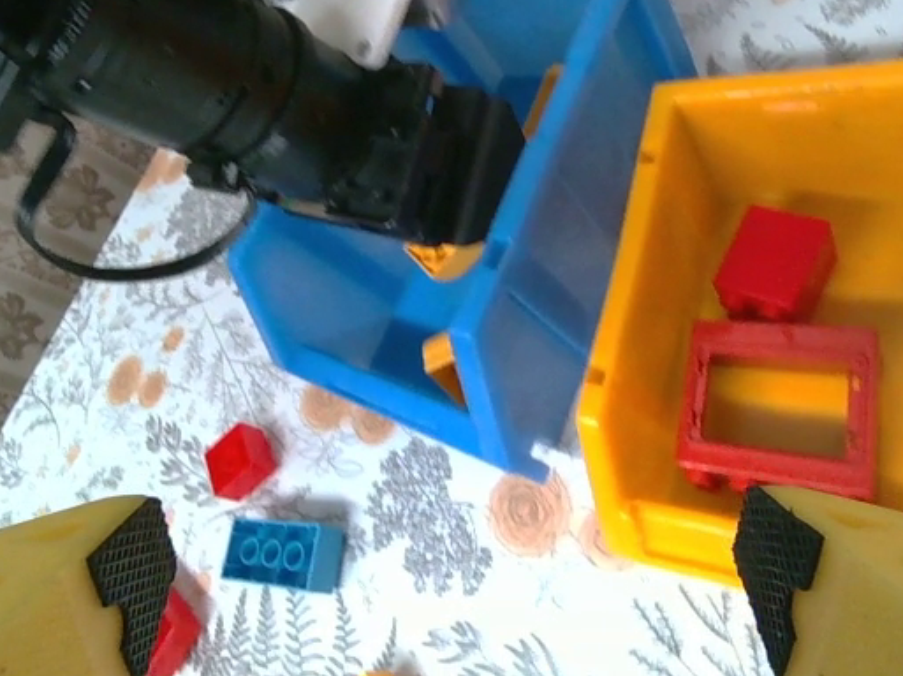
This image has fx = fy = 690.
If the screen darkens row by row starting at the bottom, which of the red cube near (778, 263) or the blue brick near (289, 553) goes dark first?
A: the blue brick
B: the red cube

A

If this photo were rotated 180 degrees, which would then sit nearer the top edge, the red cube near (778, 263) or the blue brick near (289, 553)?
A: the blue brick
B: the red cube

A

